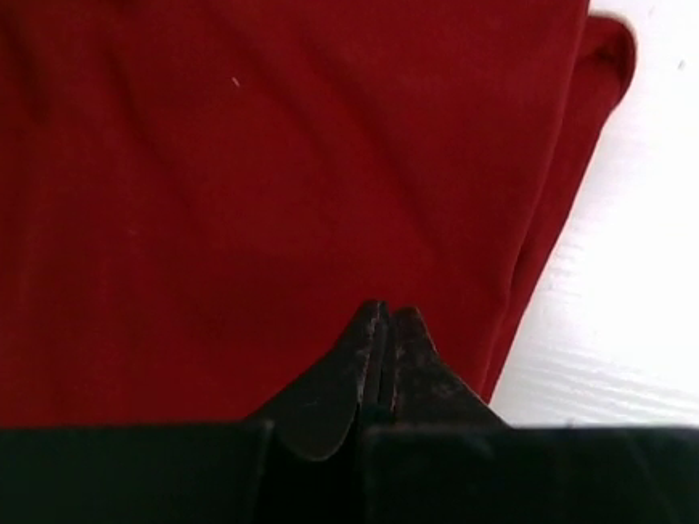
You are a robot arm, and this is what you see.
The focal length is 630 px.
Operator: Let me know the depth of pixel column 26, row 513.
(1) 1.9 cm
(2) 1.0 cm
(3) 6.1 cm
(4) 3.4 cm
Robot: 4
Operator: Please tell me the depth of pixel column 685, row 129 as seen from the camera.
(1) 42.9 cm
(2) 21.4 cm
Robot: 2
Operator: depth from camera for pixel column 198, row 111
(1) 38.4 cm
(2) 72.6 cm
(3) 20.3 cm
(4) 10.7 cm
Robot: 3
Operator: distance camera pixel column 198, row 28
(1) 2.8 cm
(2) 10.3 cm
(3) 19.7 cm
(4) 5.4 cm
Robot: 3
Operator: Which one is more distant from the lens: pixel column 437, row 380 or pixel column 368, row 135?
(1) pixel column 437, row 380
(2) pixel column 368, row 135
Robot: 2
Operator: Pixel column 163, row 327 is less than 15 cm from camera, true?
(1) Yes
(2) No
Robot: 2
Operator: Distance of pixel column 26, row 513 relative to pixel column 198, row 28?
(1) 8.6 cm
(2) 18.6 cm
Robot: 2
